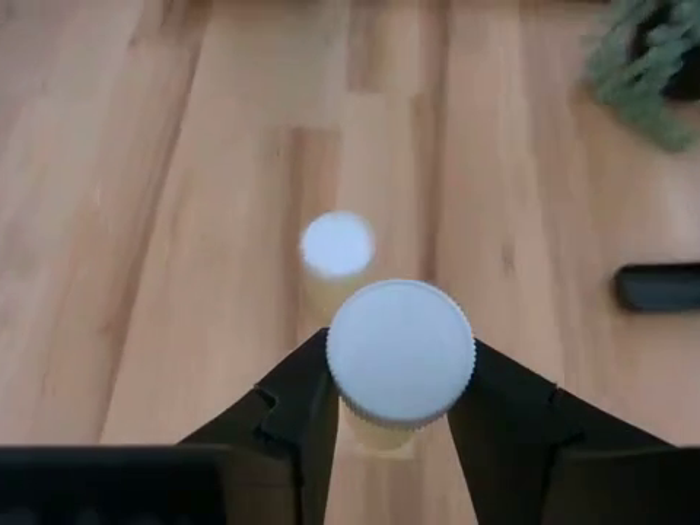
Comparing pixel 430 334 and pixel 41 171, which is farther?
pixel 41 171

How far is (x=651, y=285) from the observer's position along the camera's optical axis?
22.8cm

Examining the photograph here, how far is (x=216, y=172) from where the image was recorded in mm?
260

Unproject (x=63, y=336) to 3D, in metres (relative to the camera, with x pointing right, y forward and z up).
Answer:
(-0.134, 0.219, -0.034)

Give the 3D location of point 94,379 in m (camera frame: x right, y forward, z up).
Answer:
(-0.115, 0.211, -0.053)

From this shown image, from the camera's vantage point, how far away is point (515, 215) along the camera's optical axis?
254 millimetres

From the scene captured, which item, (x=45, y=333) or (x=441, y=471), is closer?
(x=441, y=471)

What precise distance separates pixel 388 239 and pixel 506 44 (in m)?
0.168

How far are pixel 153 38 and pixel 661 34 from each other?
0.297 m

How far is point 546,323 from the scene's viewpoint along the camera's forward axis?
0.229 meters

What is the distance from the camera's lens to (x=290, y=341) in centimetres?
22.1

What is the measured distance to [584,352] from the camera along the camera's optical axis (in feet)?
0.733

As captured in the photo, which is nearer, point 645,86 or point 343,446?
point 343,446

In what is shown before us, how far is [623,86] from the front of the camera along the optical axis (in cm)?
27.9

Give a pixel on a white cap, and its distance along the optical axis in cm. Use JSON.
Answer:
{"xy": [401, 355], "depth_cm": 8.3}

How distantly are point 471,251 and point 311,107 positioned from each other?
128 mm

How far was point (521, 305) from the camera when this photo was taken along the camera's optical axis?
0.763 feet

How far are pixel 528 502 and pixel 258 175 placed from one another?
0.224 metres
